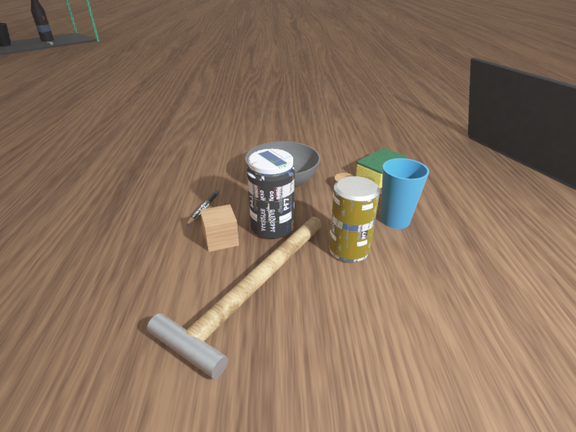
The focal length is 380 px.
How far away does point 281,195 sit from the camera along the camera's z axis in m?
0.591

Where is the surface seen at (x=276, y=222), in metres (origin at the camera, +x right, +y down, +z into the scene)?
(-0.019, 0.010, 0.617)

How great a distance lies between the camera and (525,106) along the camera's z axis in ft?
2.580

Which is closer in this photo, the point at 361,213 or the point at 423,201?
the point at 361,213

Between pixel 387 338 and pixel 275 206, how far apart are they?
10.00 inches

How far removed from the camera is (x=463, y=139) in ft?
3.226

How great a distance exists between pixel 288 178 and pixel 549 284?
416 millimetres

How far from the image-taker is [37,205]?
0.725m

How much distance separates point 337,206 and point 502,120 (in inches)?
21.86

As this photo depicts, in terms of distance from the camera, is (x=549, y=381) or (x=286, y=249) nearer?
(x=549, y=381)

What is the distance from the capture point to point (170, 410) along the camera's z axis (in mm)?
404

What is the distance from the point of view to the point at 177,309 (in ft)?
1.696

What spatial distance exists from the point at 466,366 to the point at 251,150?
55.2 cm

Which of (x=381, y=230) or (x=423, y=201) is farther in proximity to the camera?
(x=423, y=201)

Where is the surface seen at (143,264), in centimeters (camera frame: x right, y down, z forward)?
(-22.5, 7.6, 59.1)

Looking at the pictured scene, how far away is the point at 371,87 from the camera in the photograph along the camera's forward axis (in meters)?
1.348

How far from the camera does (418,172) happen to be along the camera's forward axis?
25.59 inches
